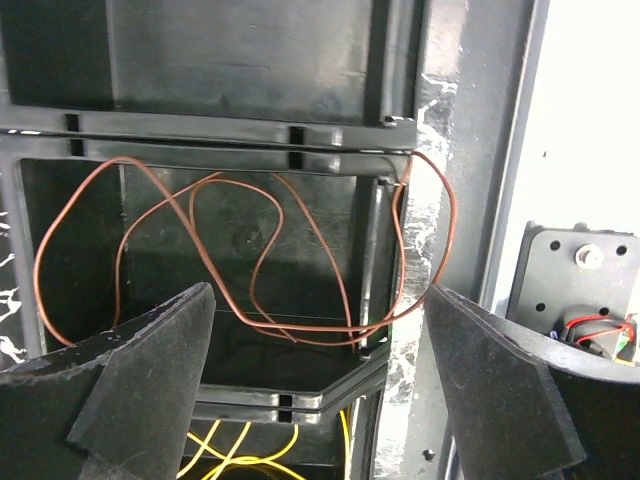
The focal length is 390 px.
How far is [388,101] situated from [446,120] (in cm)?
5.9

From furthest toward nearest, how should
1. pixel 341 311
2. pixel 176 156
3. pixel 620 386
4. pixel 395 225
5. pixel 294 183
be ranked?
pixel 341 311 > pixel 294 183 > pixel 395 225 > pixel 176 156 > pixel 620 386

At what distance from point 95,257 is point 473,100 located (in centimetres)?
23.5

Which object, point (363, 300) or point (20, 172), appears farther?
point (363, 300)

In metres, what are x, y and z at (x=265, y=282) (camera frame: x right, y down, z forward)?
(-0.037, 0.024, 0.251)

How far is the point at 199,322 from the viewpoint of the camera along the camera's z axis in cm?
13.2

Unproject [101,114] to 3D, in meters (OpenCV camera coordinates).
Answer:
(-0.087, -0.051, 0.152)

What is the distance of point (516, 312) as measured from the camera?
0.815 ft

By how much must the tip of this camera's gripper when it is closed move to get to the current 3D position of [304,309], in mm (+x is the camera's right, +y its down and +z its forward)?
(-11, 23, 106)

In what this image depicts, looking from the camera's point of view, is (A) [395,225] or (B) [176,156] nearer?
(B) [176,156]

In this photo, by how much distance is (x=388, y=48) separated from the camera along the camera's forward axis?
0.575 feet

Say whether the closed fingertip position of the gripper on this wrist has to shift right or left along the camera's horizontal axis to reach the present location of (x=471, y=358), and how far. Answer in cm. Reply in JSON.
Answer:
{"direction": "right", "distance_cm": 4.2}

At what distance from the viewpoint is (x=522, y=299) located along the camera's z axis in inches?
9.60

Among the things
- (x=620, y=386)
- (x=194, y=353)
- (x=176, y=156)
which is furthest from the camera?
(x=176, y=156)

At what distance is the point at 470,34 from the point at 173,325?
0.22 m

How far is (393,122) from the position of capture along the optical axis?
7.08 inches

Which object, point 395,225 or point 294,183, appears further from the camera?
point 294,183

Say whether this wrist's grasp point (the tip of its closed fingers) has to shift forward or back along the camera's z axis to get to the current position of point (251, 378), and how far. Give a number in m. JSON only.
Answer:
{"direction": "forward", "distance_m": 0.043}

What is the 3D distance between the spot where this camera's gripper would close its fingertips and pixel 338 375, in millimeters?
68

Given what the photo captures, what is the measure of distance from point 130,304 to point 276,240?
0.345 feet

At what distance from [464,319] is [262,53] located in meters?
0.18

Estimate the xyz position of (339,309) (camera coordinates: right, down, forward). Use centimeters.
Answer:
(1.0, 4.2, 25.5)

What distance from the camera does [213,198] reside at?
0.778 feet

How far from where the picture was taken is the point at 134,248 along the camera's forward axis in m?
0.25

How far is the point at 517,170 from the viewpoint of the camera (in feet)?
0.76

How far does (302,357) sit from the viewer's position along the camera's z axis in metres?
0.21

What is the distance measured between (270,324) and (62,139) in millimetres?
131
